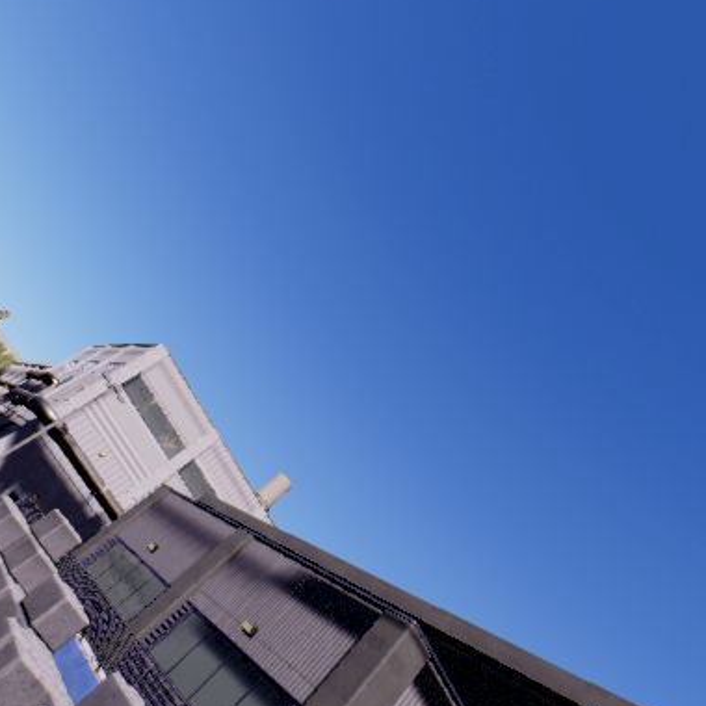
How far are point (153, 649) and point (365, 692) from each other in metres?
7.78

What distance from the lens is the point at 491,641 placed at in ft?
69.6

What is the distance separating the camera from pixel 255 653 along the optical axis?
15303 millimetres

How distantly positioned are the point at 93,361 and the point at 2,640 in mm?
47087

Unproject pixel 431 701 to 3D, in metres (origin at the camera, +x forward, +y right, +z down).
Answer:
(13.82, 1.84, 7.60)

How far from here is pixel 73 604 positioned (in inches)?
649

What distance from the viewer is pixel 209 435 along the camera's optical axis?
4982cm

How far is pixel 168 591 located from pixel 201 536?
9.04ft

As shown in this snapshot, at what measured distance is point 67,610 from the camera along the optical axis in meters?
16.4

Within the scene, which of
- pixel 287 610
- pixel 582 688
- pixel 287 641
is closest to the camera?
pixel 287 641

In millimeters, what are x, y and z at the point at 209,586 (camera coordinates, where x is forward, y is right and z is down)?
(18869, -4127, 6766)

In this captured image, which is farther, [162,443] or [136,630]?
[162,443]

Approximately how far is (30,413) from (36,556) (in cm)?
3102

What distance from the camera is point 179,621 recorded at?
59.6ft

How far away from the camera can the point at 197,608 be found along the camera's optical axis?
59.5ft

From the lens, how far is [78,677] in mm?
14893

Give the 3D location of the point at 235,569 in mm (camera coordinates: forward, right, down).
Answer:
(18978, -3403, 6354)

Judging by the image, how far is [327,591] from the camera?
15.9 meters

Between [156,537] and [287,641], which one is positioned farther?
[156,537]

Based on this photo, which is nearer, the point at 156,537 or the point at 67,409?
the point at 156,537

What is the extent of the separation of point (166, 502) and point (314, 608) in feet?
40.4

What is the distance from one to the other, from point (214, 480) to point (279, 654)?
36.8 meters

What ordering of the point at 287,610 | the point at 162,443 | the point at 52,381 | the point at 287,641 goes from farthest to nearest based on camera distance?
the point at 52,381, the point at 162,443, the point at 287,610, the point at 287,641
